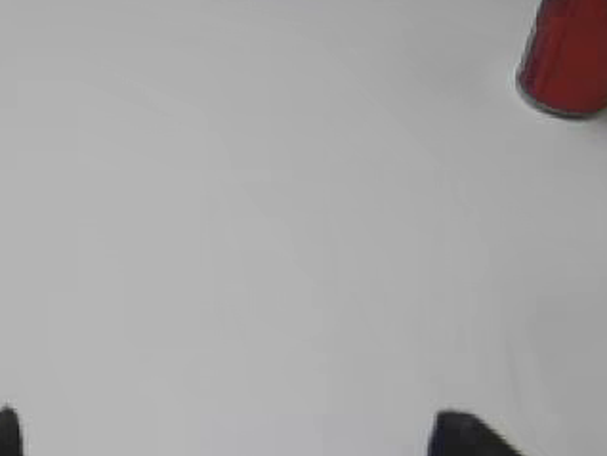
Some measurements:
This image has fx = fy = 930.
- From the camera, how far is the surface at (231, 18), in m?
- 0.599 meters.
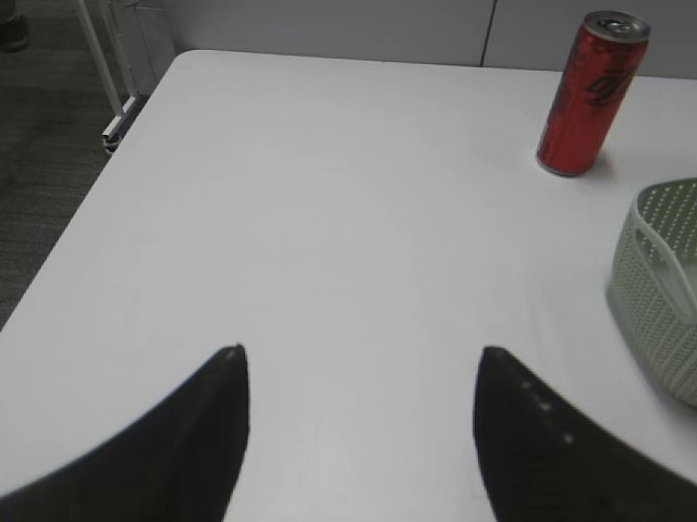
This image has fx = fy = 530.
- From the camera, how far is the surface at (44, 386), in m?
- 0.377 meters.
